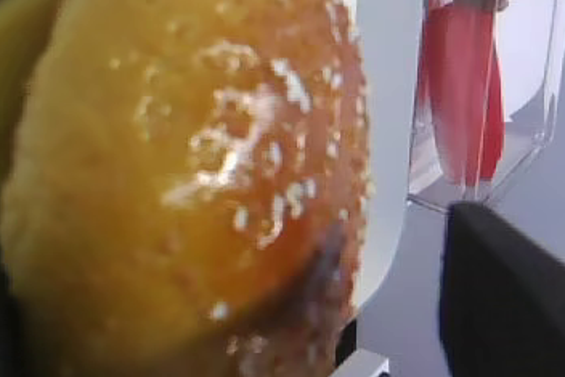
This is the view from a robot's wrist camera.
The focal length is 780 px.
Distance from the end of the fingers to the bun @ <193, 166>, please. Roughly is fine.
about 4 centimeters
